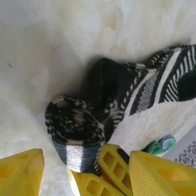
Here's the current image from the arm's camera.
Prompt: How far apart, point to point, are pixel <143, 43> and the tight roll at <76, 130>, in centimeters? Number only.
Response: 9.8

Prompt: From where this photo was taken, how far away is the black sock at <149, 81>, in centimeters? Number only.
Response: 15.4

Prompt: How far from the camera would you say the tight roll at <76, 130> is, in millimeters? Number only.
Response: 103

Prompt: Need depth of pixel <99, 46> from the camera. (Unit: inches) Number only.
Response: 4.5

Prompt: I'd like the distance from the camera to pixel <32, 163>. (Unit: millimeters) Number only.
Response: 72

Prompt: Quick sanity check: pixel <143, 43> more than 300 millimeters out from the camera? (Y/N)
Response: N

